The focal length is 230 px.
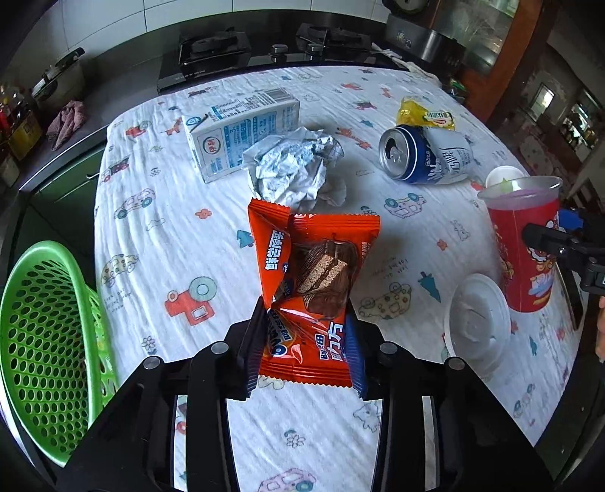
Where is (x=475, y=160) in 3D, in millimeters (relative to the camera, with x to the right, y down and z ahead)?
(290, -143, 298)

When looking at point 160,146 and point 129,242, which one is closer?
point 129,242

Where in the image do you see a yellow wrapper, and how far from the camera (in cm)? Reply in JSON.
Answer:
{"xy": [424, 114], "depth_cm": 25.5}

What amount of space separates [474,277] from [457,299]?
0.102ft

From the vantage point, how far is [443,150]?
21.2cm

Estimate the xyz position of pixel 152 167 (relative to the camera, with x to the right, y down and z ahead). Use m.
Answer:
(-0.176, -0.089, 0.217)

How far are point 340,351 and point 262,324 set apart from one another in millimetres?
38

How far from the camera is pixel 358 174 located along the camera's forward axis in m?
0.235

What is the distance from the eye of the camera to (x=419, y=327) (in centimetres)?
16.5

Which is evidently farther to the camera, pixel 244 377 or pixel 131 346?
pixel 131 346

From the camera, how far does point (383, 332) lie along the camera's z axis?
161mm

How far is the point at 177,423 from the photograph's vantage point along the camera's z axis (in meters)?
0.111

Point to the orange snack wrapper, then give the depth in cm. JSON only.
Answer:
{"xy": [314, 273], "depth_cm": 11.3}

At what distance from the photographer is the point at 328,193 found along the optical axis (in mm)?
196

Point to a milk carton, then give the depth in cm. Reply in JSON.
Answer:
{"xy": [242, 133], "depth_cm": 18.6}

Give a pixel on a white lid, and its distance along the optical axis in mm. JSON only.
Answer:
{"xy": [477, 318], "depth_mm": 167}

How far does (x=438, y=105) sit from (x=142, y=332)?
24.15 inches

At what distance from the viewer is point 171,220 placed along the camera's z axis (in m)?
0.187

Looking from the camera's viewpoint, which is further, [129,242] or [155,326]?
[129,242]

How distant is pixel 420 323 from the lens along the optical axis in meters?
0.167

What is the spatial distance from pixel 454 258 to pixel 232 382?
0.223m

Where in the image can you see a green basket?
(42,341)
